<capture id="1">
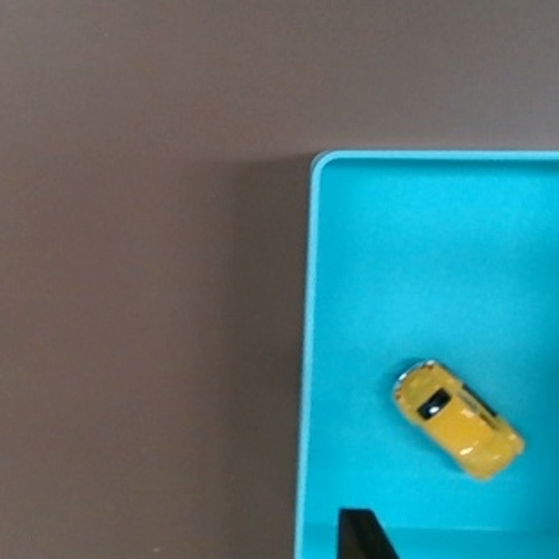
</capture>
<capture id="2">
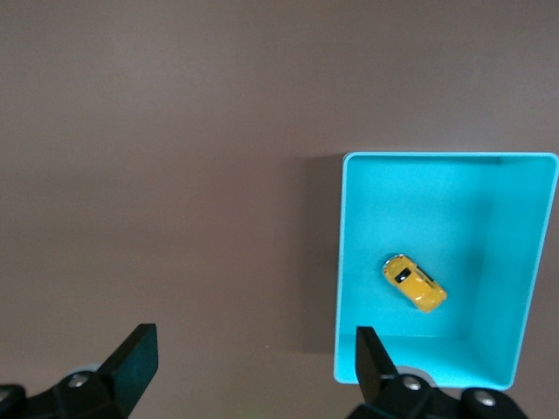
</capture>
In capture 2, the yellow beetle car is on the right.
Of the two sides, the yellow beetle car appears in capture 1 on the right.
